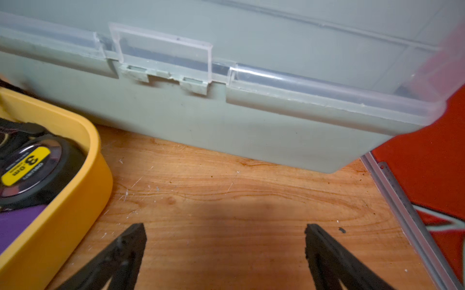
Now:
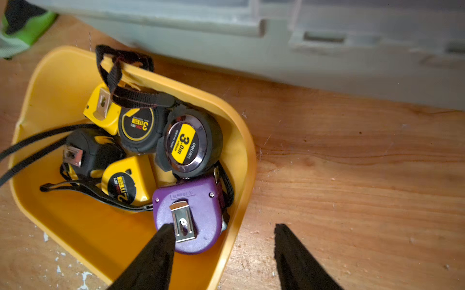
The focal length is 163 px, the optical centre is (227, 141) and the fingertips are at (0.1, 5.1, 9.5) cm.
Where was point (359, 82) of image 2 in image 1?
[194, 128]
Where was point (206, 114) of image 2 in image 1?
[73, 145]
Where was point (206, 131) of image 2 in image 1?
[62, 152]
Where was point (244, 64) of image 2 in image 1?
[121, 112]
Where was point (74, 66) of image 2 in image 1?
out of view
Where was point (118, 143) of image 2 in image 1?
out of view
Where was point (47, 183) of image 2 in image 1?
out of view
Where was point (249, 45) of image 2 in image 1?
[114, 86]
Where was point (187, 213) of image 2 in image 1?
out of view
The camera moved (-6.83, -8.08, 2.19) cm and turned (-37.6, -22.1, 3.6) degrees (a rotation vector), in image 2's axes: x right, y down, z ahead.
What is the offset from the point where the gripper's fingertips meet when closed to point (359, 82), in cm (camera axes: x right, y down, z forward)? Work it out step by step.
In image 1: (194, 128)
Lens distortion: small
Without the rotation = (194, 128) rotated by (37.6, 22.1, -3.6) degrees = (255, -7)
Shift in x = 255 − 359 = -104 px
Pixels from centre = 255 − 227 = 28 px
Depth = (focal length × move right − pixels from centre × move ahead) / shift = (163 × (-6.83) − 28 × 2.19) / (-104) = (-1113.29 − 61.32) / (-104) = -1174.61 / (-104) = 11.3 cm
Right of the camera ≈ 9.2 cm
Down from the camera ≈ -3.8 cm
Offset = (right, down, depth) − fingertips = (9.2, -3.8, 11.3) − (0.1, 5.1, 9.5) = (9.1, -8.9, 1.8) cm
Between the fingers? no
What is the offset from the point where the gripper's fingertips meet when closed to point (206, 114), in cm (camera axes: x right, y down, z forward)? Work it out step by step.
In image 1: (73, 145)
Lens distortion: small
Without the rotation = (73, 145) rotated by (37.6, 22.1, -3.6) degrees = (146, 44)
Shift in y = 44 − 114 = -70 px
Pixels from centre = 44 − 141 = -97 px
Depth = (focal length × move down − pixels from centre × move ahead) / shift = (163 × (-8.08) − (-97) × 2.19) / (-70) = (-1317.04 − (-212.43)) / (-70) = -1104.61 / (-70) = 15.8 cm
Right of the camera = (x − centre x) × depth / focal length = (206 − 227) × 15.8 / 163 = -2.0 cm
Down from the camera = (y − centre y) × depth / focal length = (114 − 141) × 15.8 / 163 = -2.6 cm
Offset = (right, down, depth) − fingertips = (-2.0, -2.6, 15.8) − (0.1, 5.1, 9.5) = (-2.1, -7.7, 6.3) cm
Between the fingers? no
